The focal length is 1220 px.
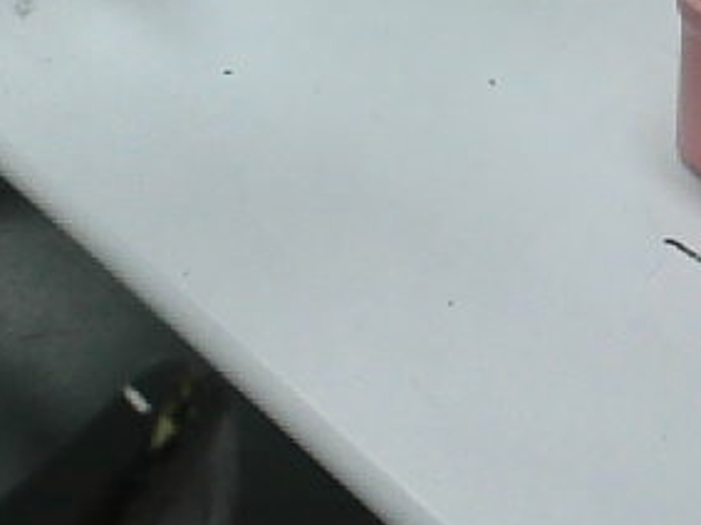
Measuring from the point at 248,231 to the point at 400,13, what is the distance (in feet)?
0.378

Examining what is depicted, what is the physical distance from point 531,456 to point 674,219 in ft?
0.343

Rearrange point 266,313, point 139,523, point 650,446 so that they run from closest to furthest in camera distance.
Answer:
point 139,523, point 650,446, point 266,313

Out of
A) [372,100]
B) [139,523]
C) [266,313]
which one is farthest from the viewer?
[372,100]

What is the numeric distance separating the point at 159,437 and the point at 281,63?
0.405 meters

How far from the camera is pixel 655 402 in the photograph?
41.3cm

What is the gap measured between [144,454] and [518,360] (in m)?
0.337

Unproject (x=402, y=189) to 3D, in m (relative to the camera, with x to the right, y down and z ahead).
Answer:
(0.019, -0.027, 0.460)

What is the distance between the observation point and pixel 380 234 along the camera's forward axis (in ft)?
1.486

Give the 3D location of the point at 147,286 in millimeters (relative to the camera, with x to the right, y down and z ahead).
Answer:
(-73, 8, 456)

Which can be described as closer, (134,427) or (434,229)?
(134,427)

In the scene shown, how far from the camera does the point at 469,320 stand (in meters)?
0.434

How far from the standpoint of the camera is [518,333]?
1.410 ft

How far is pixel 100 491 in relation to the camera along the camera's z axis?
0.301ft

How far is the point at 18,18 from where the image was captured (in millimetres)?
515

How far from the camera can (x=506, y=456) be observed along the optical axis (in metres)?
0.410

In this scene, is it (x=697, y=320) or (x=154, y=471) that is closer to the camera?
(x=154, y=471)

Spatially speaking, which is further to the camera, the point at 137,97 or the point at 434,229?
the point at 137,97

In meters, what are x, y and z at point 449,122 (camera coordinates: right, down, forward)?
(0.038, -0.054, 0.472)

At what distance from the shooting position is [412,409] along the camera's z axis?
42.1 cm

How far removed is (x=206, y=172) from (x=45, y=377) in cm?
84.6

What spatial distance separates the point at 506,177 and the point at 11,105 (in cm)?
19.8

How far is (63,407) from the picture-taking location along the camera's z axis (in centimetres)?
125.2
